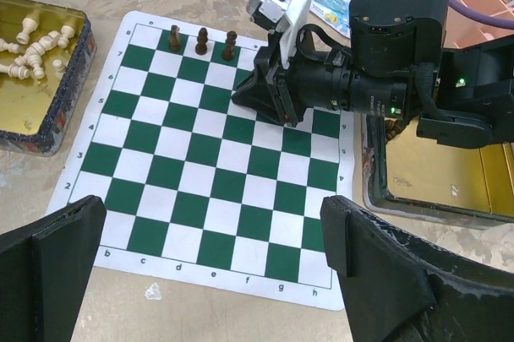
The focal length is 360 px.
Prompt: Left or right: where is the gold tin near [13, 120] relative to the jaws?
Response: Left.

Prompt: The small brown pawn near [202, 40]: still ahead of the fingertips after they advance 50 cm in the direction they face?
Response: Nope.

Prompt: Is the small brown pawn near [202, 40] right of the gripper or left of it?
Response: Left.

Prompt: How far does the TCP still need to travel forward to reach the level of the gold tin near [13, 120], in cm?
Response: 21.5 cm.

Prompt: What's the range from the camera to the board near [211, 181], in cm?
Response: 42.0 cm.

